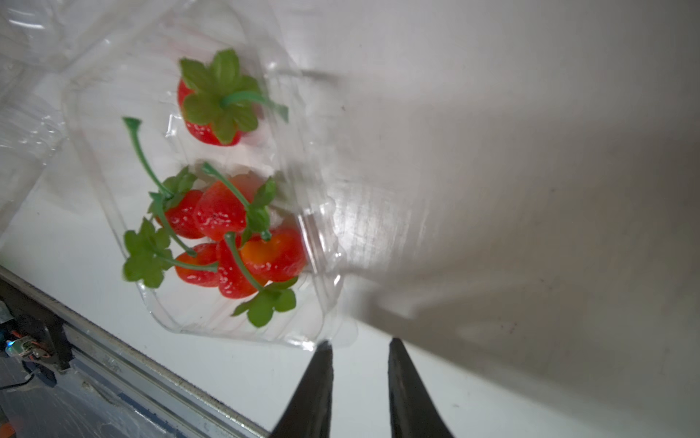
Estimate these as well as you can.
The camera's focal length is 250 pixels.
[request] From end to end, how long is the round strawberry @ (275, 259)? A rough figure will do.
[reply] 0.02 m
